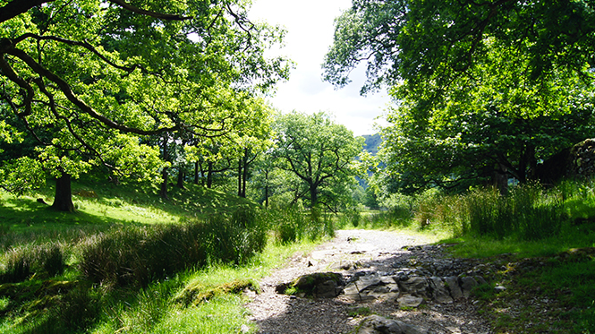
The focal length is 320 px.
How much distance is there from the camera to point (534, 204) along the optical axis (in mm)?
7078

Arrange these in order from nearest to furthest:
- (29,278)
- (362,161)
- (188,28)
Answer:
(29,278)
(188,28)
(362,161)

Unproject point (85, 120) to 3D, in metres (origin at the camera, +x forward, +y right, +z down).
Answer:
(11.57, -7.43, -1.63)

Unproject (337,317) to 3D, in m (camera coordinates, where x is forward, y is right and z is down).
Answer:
(4.17, 0.53, 1.96)

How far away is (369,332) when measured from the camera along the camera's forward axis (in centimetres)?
329

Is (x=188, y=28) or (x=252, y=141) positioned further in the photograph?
(x=252, y=141)

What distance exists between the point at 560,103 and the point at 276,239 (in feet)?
33.0

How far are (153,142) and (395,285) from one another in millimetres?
21793

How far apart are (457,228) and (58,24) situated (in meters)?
12.2

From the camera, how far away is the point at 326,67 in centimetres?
1700

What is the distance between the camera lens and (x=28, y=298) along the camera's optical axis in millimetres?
7012

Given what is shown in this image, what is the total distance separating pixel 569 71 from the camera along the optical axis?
7183mm

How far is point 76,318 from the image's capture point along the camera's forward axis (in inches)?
208

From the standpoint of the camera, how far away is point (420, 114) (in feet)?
29.3

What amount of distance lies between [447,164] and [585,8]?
654cm

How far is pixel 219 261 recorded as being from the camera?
6872mm

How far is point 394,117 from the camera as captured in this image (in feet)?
48.5

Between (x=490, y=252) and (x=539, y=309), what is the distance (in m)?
2.05

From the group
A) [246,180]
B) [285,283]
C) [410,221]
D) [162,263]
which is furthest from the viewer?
[246,180]

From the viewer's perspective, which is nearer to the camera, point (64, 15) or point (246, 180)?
point (64, 15)

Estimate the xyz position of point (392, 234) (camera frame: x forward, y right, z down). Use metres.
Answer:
(11.17, 3.31, 2.34)

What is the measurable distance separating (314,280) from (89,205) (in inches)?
712

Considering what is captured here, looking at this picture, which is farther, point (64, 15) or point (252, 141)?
point (252, 141)
